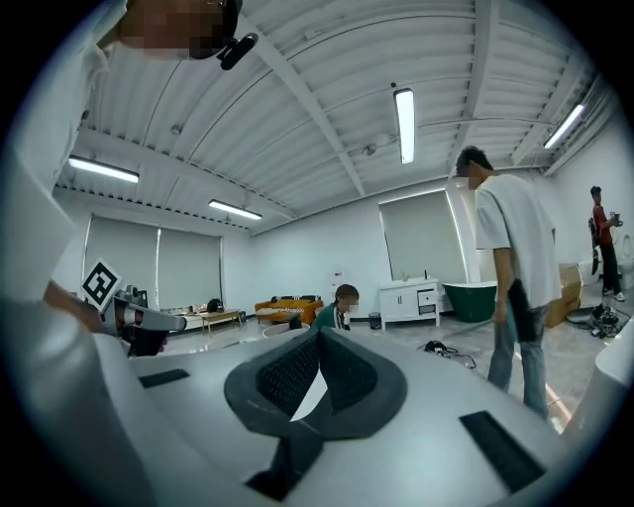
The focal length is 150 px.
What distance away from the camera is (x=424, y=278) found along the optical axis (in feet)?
8.128

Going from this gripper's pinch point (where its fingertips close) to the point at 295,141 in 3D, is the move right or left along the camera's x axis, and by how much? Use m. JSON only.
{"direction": "left", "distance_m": 0.311}

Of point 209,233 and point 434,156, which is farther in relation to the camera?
point 209,233

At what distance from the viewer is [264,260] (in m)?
4.519

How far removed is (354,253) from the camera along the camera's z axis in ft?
10.932

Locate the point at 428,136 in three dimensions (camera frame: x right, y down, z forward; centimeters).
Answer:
(169.5, -181.7, 164.2)

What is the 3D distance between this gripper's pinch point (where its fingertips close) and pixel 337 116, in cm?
219.0

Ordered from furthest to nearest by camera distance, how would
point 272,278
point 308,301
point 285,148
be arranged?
point 272,278, point 308,301, point 285,148

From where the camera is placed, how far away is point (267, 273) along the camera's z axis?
4391 mm

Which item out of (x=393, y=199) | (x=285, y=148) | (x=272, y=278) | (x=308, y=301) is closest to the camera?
(x=285, y=148)

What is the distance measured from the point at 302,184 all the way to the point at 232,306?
381.6 cm

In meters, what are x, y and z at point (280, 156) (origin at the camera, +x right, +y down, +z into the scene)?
(-0.583, -1.486, 2.032)

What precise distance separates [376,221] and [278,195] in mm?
2252

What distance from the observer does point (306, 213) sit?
148.47 inches

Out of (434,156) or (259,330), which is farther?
(259,330)

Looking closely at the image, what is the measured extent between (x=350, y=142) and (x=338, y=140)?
0.322m

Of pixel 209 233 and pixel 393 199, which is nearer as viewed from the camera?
pixel 393 199

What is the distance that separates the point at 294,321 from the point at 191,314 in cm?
404.3

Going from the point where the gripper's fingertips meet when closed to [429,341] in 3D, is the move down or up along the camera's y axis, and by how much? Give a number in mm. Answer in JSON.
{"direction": "down", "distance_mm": 1185}

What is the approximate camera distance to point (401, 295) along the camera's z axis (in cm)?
231.3

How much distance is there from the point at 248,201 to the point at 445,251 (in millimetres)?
4093

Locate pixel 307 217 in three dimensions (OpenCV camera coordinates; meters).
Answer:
(-0.303, -0.980, 3.979)

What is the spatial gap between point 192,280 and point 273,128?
3.991m

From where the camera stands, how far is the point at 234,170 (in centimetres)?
211.5

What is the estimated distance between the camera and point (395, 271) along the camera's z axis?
2.915 meters

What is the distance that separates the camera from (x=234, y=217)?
149.19 inches

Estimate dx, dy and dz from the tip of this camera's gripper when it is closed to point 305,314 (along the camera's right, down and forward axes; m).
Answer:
(-0.271, 1.236, 2.912)
